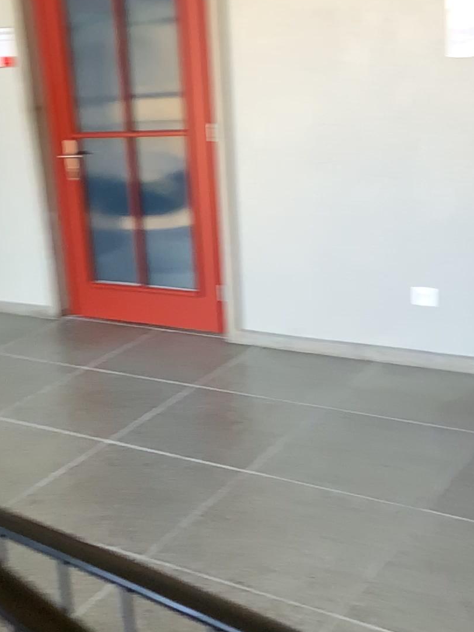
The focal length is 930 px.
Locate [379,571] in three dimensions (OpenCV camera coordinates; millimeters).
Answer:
(430, 775, 2842)

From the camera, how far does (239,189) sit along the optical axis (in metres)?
4.80

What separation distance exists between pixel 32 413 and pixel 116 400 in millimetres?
387

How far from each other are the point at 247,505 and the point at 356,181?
185cm

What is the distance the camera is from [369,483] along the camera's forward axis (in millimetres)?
3392

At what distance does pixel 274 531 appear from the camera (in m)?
3.10

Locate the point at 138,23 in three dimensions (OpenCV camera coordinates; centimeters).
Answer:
(-53, -156, 498)

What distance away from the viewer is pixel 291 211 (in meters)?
4.69

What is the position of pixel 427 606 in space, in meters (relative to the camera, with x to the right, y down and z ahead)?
(0.54, 0.82, 2.66)

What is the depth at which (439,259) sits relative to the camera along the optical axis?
4.38 m

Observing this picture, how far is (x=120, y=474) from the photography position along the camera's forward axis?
140 inches

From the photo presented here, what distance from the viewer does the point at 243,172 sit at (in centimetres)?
477

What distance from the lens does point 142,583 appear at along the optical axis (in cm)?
203

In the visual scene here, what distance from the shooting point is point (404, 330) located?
456cm
